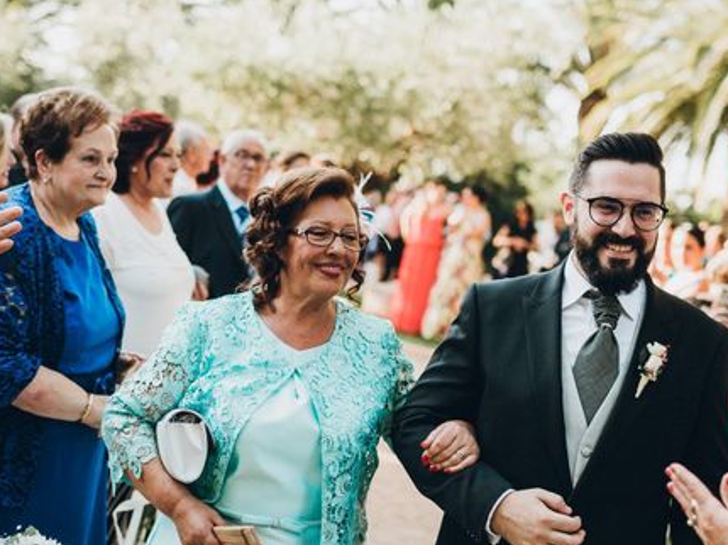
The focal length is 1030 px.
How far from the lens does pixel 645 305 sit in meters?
2.77

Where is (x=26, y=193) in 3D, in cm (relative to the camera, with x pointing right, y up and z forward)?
(-115, 27, 360)

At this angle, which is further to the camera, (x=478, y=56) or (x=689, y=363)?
(x=478, y=56)

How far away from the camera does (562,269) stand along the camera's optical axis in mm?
2879

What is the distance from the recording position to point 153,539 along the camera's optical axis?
304 centimetres

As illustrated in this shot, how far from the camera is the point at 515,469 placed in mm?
2662

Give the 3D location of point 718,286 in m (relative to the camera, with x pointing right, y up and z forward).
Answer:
(2.04, -0.08, 5.83)

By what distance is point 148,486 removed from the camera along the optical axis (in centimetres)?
278

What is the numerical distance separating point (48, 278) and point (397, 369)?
1226 mm

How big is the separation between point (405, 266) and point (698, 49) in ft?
20.4

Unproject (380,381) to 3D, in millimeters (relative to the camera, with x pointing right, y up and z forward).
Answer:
(48, -323, 3021)

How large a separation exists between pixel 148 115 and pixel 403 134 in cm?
2009

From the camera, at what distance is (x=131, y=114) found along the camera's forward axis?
5221 mm

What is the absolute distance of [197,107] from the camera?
2374cm

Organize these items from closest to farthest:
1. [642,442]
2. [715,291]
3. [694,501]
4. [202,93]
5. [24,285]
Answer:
1. [694,501]
2. [642,442]
3. [24,285]
4. [715,291]
5. [202,93]

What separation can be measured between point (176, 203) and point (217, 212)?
0.83ft

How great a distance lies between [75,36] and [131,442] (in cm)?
2302

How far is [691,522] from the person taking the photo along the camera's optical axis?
2.12m

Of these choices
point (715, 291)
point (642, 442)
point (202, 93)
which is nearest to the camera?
point (642, 442)

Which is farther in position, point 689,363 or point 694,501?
point 689,363

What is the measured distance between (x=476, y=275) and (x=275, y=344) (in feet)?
45.6

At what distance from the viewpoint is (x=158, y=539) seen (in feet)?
9.85

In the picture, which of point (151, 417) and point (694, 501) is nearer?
point (694, 501)
